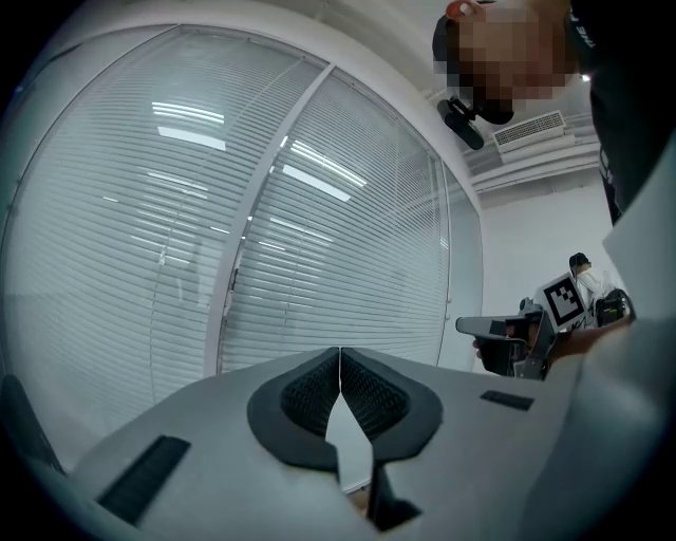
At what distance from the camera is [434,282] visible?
835mm

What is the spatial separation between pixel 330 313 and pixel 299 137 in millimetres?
615

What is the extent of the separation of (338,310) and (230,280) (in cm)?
32.5

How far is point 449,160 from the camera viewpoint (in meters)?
1.27

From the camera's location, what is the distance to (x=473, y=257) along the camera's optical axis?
4.359 ft

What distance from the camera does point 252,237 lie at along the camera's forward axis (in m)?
0.39

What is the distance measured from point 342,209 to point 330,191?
7.6 cm

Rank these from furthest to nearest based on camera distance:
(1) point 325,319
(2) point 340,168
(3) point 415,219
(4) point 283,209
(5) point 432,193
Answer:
(5) point 432,193 → (3) point 415,219 → (2) point 340,168 → (1) point 325,319 → (4) point 283,209

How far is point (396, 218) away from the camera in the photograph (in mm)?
689

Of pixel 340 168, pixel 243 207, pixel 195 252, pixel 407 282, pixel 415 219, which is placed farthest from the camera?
pixel 415 219

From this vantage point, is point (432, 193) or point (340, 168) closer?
point (340, 168)

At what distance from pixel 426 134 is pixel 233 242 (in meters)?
1.66

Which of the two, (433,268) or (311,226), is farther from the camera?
(433,268)

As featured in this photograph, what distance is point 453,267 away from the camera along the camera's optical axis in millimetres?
1003

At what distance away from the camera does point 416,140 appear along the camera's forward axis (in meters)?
0.93

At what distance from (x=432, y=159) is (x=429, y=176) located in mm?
293

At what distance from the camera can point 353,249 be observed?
551mm

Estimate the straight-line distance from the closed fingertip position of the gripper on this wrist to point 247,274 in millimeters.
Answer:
363

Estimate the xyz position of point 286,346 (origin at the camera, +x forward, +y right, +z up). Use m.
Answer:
(0.417, -0.149, -0.218)

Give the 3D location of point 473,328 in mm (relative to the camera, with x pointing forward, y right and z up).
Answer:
(176, 187, -82)

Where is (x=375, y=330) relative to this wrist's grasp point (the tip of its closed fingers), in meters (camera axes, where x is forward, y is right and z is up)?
(0.478, 0.132, -0.181)

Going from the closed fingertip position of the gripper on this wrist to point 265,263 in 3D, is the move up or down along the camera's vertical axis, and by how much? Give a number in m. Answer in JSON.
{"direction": "up", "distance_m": 0.070}

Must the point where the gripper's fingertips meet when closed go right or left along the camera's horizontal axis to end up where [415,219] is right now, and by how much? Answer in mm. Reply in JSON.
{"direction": "right", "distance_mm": 395}

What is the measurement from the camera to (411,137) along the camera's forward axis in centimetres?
88.2

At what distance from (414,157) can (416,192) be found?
296mm

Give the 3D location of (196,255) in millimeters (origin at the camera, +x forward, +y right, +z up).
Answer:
(309, -342, 35)
